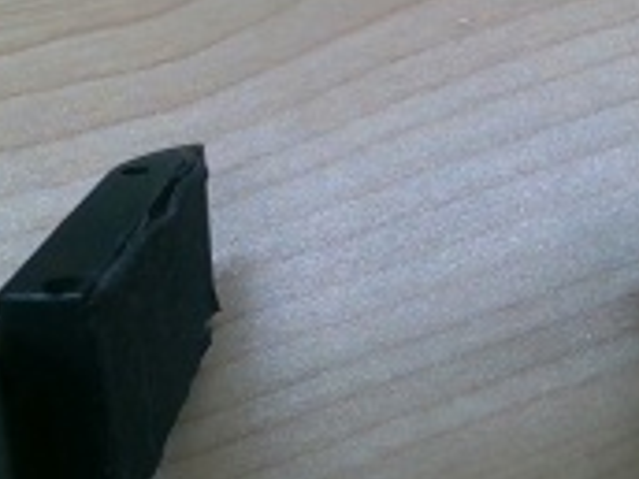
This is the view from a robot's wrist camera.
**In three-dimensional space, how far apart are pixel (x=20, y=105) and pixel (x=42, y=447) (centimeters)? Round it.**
7

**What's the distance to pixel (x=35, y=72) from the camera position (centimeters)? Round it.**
13

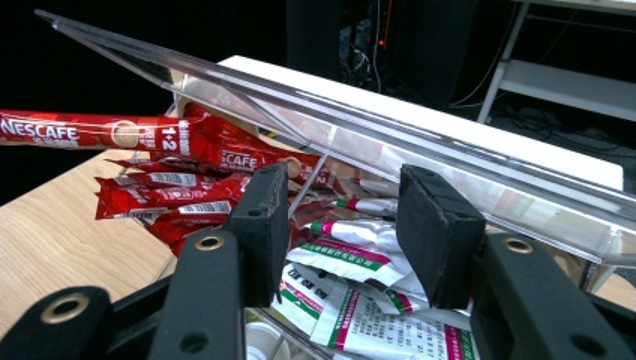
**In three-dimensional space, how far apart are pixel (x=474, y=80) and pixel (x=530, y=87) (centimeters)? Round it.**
33

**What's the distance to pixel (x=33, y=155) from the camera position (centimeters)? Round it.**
88

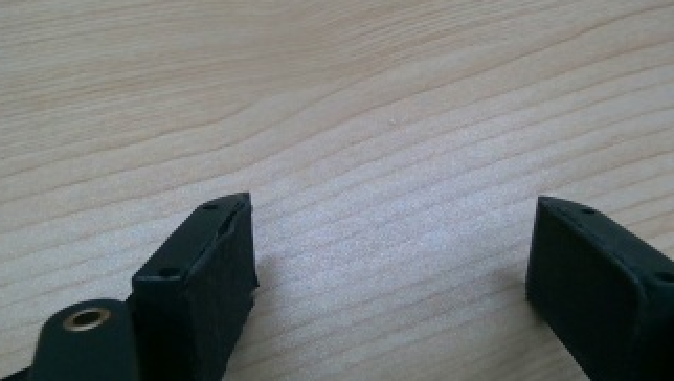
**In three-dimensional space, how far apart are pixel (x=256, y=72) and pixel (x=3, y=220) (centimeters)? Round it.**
8

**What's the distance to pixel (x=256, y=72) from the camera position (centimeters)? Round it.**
14

